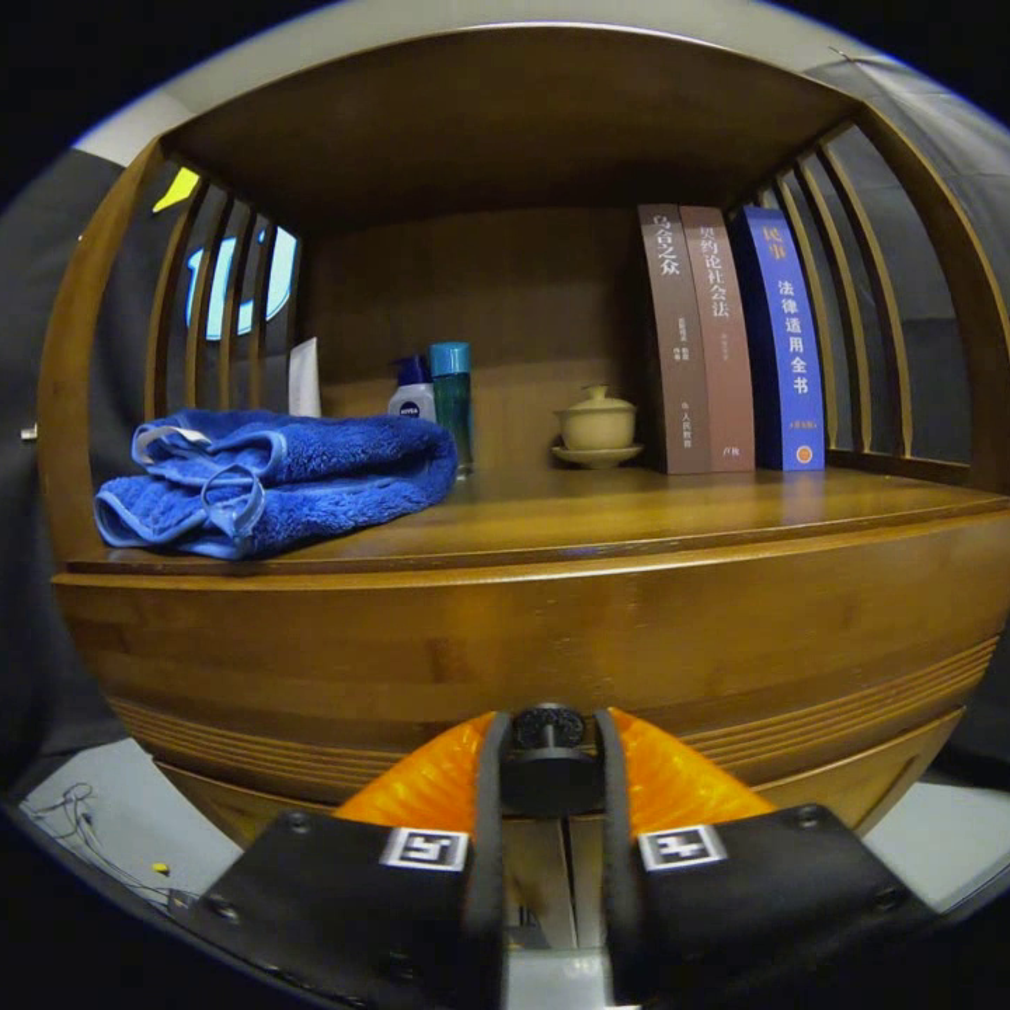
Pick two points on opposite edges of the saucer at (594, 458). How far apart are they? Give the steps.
True size ≈ 7.2 cm
Opposite edges: (556, 457), (636, 455)
Apparent size = √((636 − 556)² + (457 − 455)²) = 80 px
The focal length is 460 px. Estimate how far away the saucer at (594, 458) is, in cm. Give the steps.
Distance = focal length × true size ÷ apparent size = 460 × 7.2 ÷ 80 = 41.4 cm
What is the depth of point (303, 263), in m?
0.403
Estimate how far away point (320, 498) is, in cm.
18.1
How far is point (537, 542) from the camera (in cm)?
16.3
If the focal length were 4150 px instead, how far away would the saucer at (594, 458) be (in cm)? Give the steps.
Distance = focal length × true size ÷ apparent size = 4150 × 7.2 ÷ 80 = 373.5 cm
